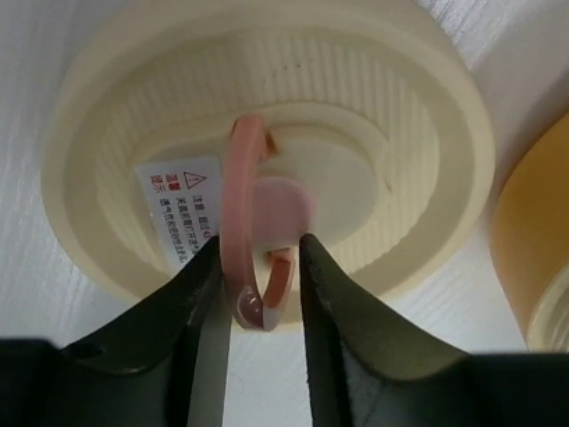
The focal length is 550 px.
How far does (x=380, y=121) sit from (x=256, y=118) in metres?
0.030

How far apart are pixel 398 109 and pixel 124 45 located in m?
0.063

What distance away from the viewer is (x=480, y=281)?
0.659 feet

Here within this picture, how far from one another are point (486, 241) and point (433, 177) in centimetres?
5.3

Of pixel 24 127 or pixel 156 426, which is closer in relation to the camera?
pixel 156 426

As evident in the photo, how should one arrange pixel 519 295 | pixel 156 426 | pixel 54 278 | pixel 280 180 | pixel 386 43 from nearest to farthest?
pixel 156 426 → pixel 386 43 → pixel 280 180 → pixel 519 295 → pixel 54 278

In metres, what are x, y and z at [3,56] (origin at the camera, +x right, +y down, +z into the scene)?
(-0.065, -0.036, 0.120)

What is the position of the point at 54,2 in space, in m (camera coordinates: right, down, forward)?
(-0.050, -0.046, 0.112)

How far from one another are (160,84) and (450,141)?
7.0 cm

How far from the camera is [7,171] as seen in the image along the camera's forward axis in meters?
0.144

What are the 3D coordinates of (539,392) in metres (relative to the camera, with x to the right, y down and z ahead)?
(0.015, 0.011, 0.033)

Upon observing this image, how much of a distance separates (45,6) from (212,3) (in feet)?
0.130

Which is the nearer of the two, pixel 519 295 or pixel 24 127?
pixel 24 127

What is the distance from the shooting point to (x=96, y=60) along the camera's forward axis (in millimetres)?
108

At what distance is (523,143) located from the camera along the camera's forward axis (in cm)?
15.5

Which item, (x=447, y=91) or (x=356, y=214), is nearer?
(x=447, y=91)

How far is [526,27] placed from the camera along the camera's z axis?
12.8cm

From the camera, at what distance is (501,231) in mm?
163

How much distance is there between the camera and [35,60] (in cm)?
12.1

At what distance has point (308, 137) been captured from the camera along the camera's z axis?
12.8 centimetres

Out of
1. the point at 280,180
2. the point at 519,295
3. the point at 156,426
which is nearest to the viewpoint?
the point at 156,426

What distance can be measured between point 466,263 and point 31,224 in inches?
5.64

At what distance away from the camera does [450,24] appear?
0.125 metres
